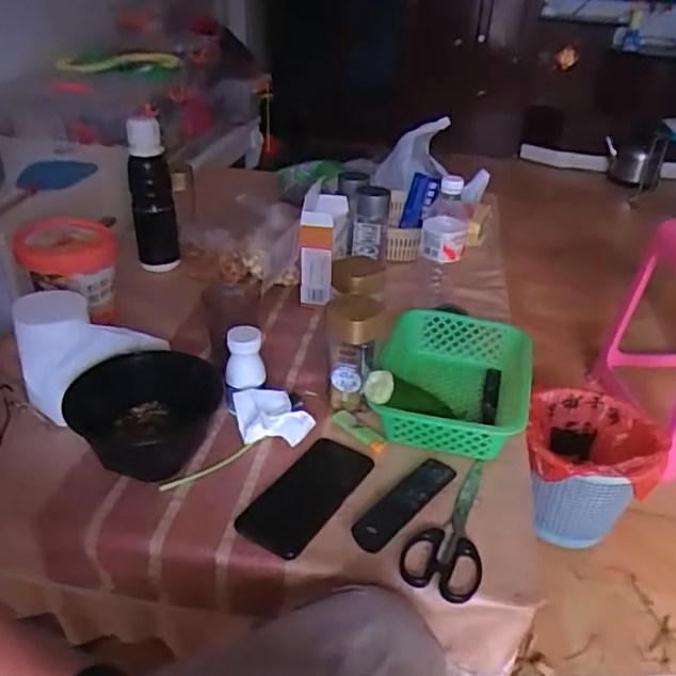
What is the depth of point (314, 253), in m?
0.98
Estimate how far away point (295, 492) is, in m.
0.67
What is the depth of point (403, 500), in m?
0.65
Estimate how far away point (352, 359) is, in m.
0.75
